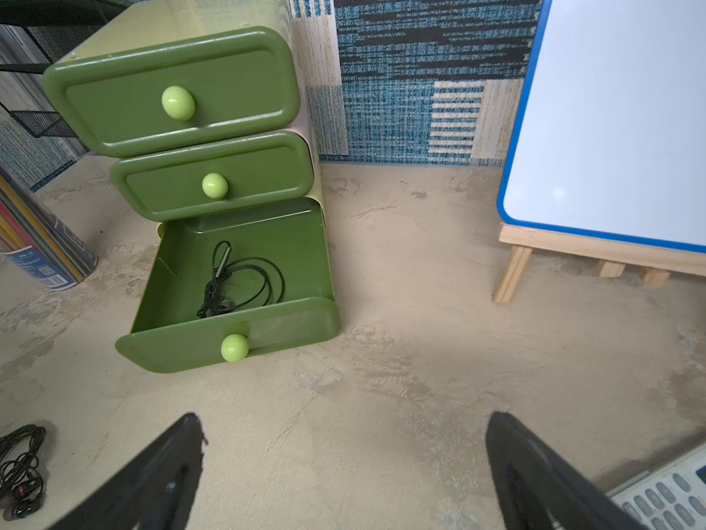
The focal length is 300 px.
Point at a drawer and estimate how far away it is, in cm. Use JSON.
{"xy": [261, 166], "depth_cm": 31.1}
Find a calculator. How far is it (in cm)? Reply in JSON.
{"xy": [685, 492], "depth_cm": 19.5}
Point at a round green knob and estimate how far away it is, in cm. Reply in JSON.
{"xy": [179, 104], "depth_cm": 24.5}
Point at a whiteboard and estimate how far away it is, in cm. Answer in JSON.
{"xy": [640, 155], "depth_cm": 21.9}
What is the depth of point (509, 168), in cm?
25.3
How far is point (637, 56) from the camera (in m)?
0.200
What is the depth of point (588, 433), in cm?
23.3
